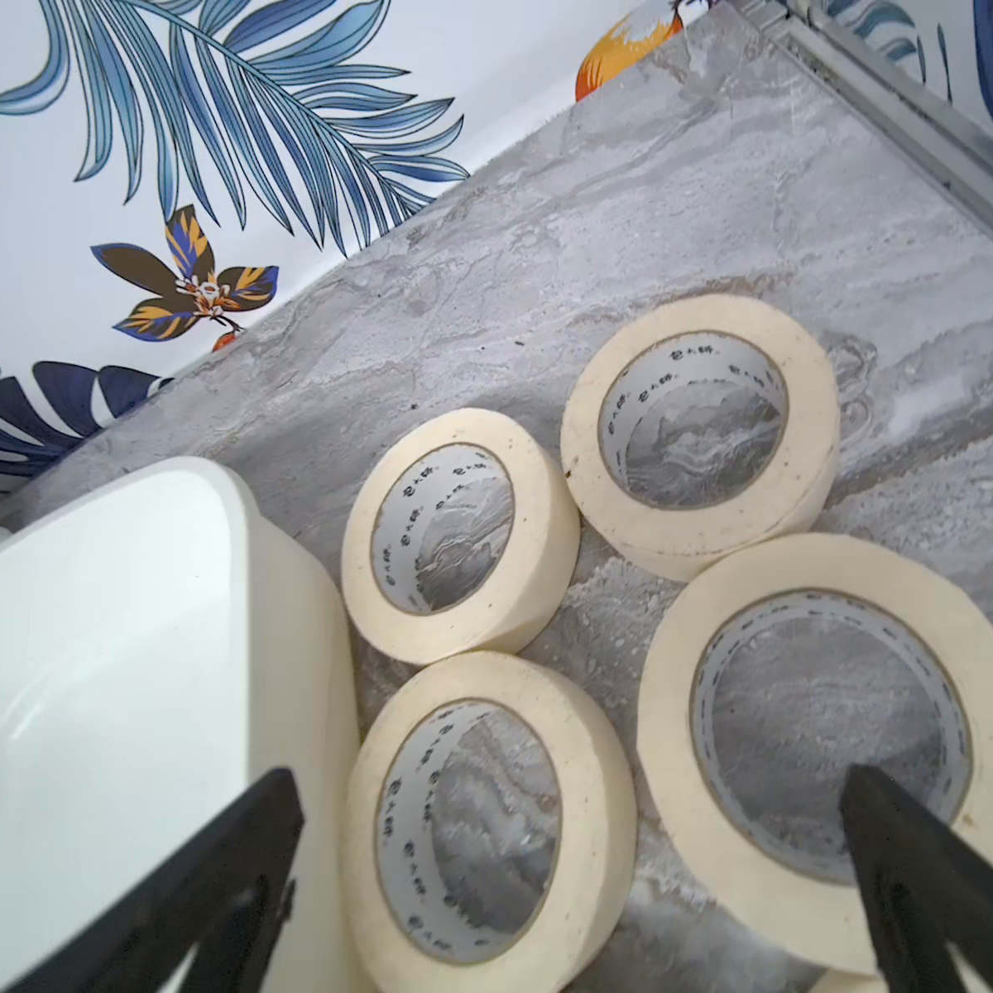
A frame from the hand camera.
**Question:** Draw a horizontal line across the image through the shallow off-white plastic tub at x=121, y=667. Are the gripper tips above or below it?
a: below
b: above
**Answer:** a

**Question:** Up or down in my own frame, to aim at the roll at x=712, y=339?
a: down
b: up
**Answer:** b

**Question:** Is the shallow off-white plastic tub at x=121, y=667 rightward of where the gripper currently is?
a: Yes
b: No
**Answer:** b

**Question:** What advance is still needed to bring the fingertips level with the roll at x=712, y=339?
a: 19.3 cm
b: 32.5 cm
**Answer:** a

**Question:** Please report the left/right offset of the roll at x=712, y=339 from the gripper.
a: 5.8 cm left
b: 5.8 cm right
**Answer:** b

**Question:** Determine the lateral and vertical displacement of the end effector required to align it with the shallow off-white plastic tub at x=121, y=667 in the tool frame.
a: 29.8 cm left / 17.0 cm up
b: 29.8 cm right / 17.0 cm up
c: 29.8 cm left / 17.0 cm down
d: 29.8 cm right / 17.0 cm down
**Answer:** c

